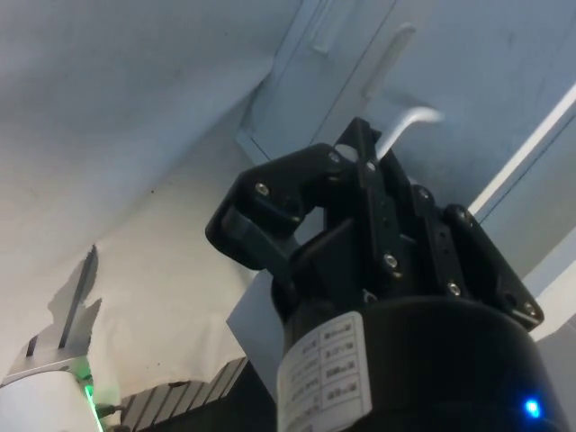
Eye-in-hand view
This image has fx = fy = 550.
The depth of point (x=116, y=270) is 0.662 meters.
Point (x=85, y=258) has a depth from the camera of 0.617 meters.
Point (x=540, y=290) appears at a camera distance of 0.391 meters.
